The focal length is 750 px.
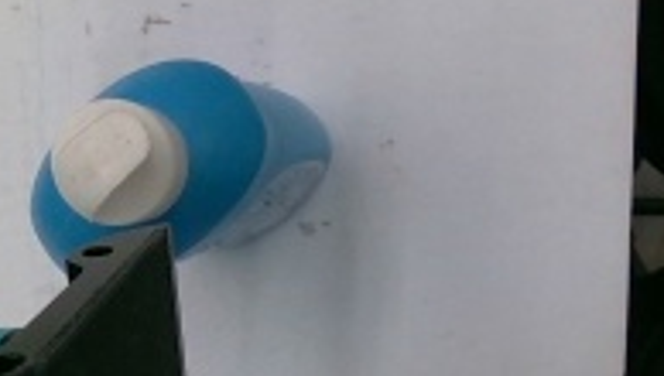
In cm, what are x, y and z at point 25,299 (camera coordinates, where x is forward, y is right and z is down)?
(40.2, -16.1, 6.0)

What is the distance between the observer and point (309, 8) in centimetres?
38.4

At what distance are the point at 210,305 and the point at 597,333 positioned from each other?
201 millimetres

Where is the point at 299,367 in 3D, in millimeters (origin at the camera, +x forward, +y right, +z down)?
(385, -17, 94)

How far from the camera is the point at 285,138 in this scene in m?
0.276

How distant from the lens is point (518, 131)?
37.2 centimetres

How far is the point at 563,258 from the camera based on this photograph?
370 mm

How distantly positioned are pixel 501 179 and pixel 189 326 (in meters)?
0.179

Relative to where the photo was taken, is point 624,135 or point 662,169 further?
point 662,169

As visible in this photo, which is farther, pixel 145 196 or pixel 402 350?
pixel 402 350

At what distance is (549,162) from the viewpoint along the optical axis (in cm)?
37.1

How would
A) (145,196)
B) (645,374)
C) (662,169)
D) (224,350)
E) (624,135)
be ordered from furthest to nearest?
(662,169), (645,374), (224,350), (624,135), (145,196)

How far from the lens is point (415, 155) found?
0.378m

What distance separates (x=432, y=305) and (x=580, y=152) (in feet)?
0.354

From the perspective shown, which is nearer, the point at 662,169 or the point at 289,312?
the point at 289,312

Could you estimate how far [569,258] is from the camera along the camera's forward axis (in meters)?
0.369

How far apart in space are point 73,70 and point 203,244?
8.07 inches

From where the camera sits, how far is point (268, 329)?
38.7 cm

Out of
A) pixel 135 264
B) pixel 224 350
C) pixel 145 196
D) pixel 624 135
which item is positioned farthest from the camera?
pixel 224 350

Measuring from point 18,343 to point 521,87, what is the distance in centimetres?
32.9

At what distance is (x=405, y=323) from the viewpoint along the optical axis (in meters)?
0.379

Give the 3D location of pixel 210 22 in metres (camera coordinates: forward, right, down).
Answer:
(0.390, -0.060, -0.083)

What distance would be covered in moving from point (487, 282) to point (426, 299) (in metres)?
0.033
